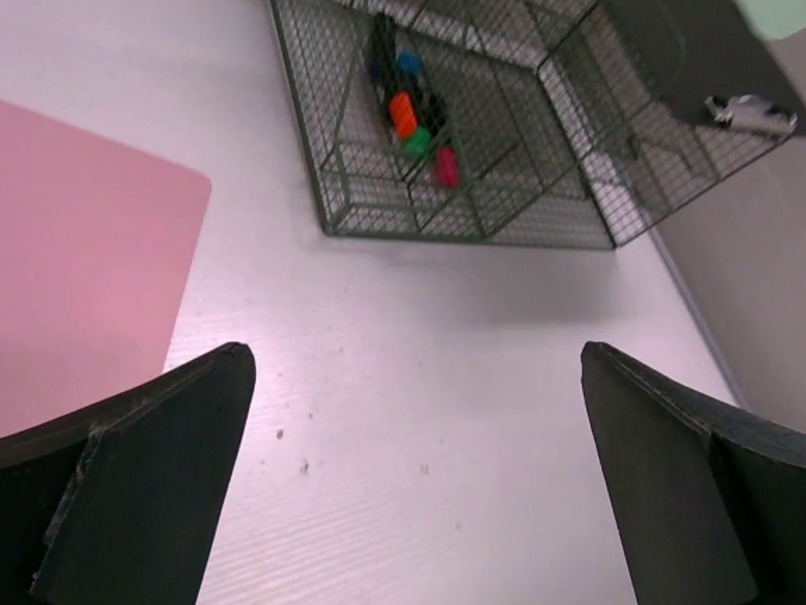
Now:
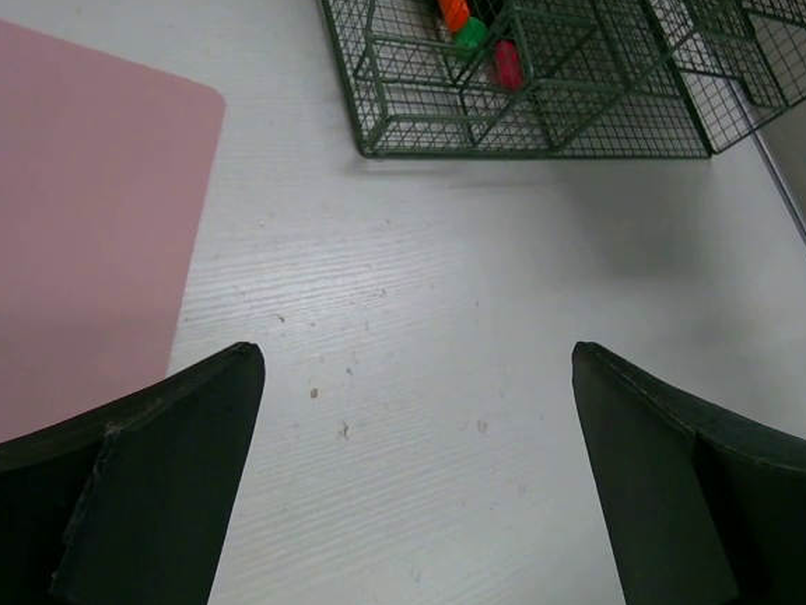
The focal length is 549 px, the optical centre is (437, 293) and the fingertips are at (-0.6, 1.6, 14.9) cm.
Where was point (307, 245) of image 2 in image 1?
[277, 307]
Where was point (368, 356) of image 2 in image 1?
[327, 404]
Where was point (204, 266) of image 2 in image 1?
[189, 321]
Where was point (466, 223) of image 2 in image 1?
[412, 295]
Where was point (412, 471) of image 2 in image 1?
[363, 505]
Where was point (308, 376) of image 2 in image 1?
[275, 419]
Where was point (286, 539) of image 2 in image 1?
[251, 563]
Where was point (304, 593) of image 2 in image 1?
out of view
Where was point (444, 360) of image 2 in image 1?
[392, 410]
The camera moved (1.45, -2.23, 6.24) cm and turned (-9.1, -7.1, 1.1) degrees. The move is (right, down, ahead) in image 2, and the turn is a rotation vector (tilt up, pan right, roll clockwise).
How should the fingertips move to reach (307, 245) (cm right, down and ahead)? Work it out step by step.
In image 1: (277, 307)
Lens distortion: small
Without the rotation = (277, 307) rotated by (9.1, 7.1, -1.1) degrees = (347, 222)
Parallax in x = 347 - 307 = 40 px
Pixels from centre = 347 - 437 = -90 px
Depth = (focal length * move right - pixels from centre * move ahead) / parallax = (549 * 1.45 - (-90) * 6.24) / 40 = (796.05 - (-561.6)) / 40 = 1357.65 / 40 = 33.9 cm
Right of the camera = (x - centre x) * depth / focal length = (307 - 437) * 33.9 / 549 = -8.0 cm
Down from the camera = (y - centre y) * depth / focal length = (245 - 293) * 33.9 / 549 = -3.0 cm
From the fingertips = (right, down, depth) - fingertips = (-8.0, -3.0, 33.9) - (-0.6, 1.6, 14.9) = (-7.4, -4.6, 19.0) cm
If I closed now, would that point be between the fingertips? no
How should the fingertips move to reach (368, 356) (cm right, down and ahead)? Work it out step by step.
In image 1: (327, 404)
Lens distortion: small
Without the rotation = (327, 404) rotated by (9.1, 7.1, -1.1) degrees = (399, 316)
Parallax in y = 316 - 356 = -40 px
Pixels from centre = 316 - 293 = 23 px
Depth = (focal length * move down - pixels from centre * move ahead) / parallax = (549 * (-2.23) - 23 * 6.24) / (-40) = (-1224.27 - 143.52) / (-40) = -1367.79 / (-40) = 34.2 cm
Right of the camera = (x - centre x) * depth / focal length = (368 - 437) * 34.2 / 549 = -4.3 cm
Down from the camera = (y - centre y) * depth / focal length = (356 - 293) * 34.2 / 549 = 3.9 cm
From the fingertips = (right, down, depth) - fingertips = (-4.3, 3.9, 34.2) - (-0.6, 1.6, 14.9) = (-3.7, 2.3, 19.3) cm
If I closed now, would that point be between the fingertips? no
